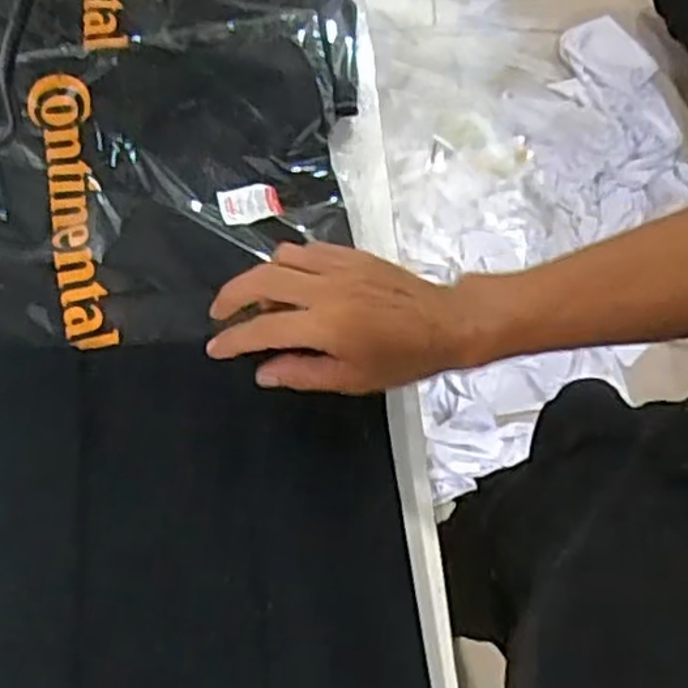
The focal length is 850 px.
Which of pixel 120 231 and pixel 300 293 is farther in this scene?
pixel 120 231

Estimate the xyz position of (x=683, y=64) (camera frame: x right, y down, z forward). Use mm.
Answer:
(753, -619, 1846)

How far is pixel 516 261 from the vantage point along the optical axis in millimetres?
1696

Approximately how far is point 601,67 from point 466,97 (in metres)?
0.346

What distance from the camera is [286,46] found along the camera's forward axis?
26.14 inches

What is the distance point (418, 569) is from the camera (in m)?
0.577

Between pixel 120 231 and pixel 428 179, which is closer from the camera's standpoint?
pixel 120 231

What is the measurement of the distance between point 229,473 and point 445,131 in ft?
4.166

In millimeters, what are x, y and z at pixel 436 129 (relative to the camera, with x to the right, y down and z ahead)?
(190, -438, 1701)

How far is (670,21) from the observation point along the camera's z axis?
76.07 inches

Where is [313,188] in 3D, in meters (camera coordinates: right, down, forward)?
(-0.023, -0.119, 0.640)

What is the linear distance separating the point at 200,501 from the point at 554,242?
133.2 cm

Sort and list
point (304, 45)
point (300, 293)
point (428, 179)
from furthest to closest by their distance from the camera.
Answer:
point (428, 179) > point (304, 45) > point (300, 293)

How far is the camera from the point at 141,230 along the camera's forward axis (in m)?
0.615

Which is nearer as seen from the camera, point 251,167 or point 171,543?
point 171,543

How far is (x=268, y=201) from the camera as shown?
0.633m

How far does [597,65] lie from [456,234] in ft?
1.733

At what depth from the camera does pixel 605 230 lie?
1.753 metres

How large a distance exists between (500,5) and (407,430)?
158.2 centimetres

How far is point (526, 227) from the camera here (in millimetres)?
1736

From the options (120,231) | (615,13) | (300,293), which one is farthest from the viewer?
(615,13)

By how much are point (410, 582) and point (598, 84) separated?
151.5 centimetres

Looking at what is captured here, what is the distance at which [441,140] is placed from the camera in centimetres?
169.3
